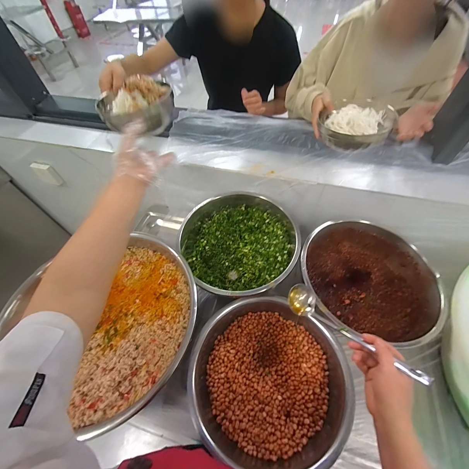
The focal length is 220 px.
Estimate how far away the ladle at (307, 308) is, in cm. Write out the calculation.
Opposite edges: (291, 288), (428, 386)
Physical size ≈ 30.6 cm
Size in pixels = √((428 - 291)² + (386 - 288)²) = 168 px
Depth = focal length × physical size / size in pixels = 220 × 30.6 / 168 = 40.1 cm
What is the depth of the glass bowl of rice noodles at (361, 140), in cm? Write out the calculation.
Opposite edges: (318, 126), (395, 124)
Physical size ≈ 18.7 cm
Size in pixels = √((395 - 318)² + (126 - 124)²) = 77 px
Depth = focal length × physical size / size in pixels = 220 × 18.7 / 77 = 53.4 cm
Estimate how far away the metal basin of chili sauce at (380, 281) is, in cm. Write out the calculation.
Opposite edges: (303, 277), (439, 277)
Physical size ≈ 38.2 cm
Size in pixels = 439 - 303 = 136 px
Depth = focal length × physical size / size in pixels = 220 × 38.2 / 136 = 61.8 cm
